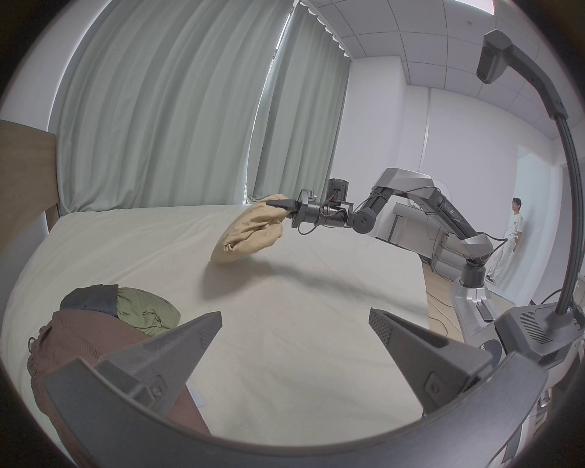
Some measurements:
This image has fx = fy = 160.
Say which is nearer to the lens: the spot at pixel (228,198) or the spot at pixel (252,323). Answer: The spot at pixel (252,323).
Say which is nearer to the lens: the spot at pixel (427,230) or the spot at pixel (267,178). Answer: The spot at pixel (267,178).
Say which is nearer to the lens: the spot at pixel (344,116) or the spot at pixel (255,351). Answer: The spot at pixel (255,351).
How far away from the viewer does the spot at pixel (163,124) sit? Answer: 0.71 meters.
